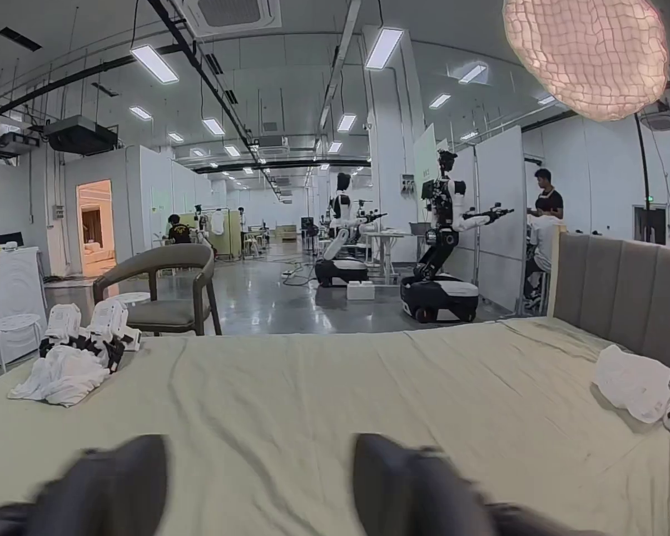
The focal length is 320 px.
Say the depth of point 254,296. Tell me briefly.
I'd estimate 3.95 m.
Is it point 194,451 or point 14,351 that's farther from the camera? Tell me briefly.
Point 14,351 is deeper.
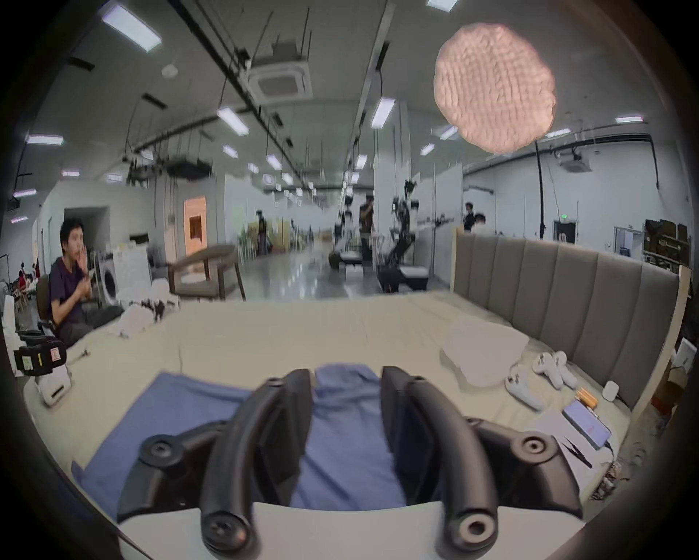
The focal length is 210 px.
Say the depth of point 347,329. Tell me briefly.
I'd estimate 0.75 m.
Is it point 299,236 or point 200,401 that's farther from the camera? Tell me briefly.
Point 299,236 is deeper.
